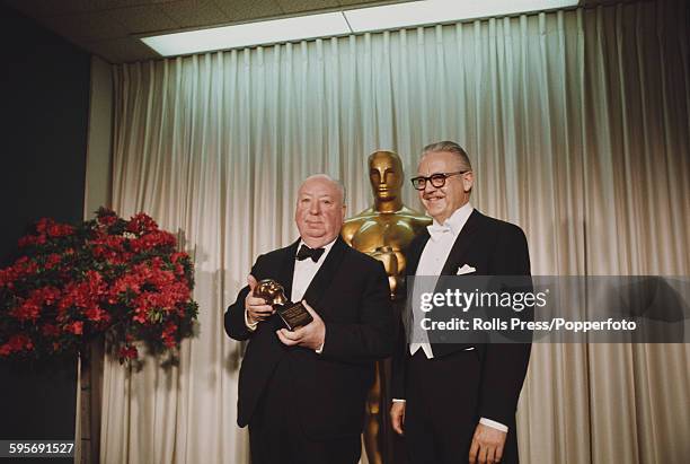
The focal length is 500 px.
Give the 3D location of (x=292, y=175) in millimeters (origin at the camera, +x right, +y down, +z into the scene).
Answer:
(-338, -363, 3250)

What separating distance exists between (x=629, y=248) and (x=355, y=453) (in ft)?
6.47

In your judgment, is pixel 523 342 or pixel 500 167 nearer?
pixel 523 342

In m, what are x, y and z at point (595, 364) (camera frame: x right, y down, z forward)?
(1.34, 0.71, 2.70)

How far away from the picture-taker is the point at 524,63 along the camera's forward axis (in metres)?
3.01

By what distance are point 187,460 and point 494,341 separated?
2.25 metres

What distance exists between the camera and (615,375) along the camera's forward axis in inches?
105

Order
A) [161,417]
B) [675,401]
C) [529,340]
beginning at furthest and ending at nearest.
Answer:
[161,417] > [675,401] > [529,340]

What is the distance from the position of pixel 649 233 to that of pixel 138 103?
131 inches

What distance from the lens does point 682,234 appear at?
8.89ft

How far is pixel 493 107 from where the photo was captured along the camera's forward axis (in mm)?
3012

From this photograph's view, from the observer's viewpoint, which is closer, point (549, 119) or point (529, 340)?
point (529, 340)

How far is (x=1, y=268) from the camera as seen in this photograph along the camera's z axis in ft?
8.89

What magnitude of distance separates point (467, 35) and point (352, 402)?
239 centimetres

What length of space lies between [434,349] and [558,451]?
1486 mm

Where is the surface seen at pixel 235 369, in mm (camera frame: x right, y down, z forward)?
(-683, 855, 3137)

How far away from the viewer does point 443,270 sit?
5.81 ft

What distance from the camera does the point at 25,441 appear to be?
9.00 ft

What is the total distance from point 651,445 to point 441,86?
2.27 m

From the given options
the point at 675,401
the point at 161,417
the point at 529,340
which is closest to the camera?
the point at 529,340

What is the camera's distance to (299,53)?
3.36 m

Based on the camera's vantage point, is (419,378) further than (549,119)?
No

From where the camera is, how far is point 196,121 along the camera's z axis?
135 inches
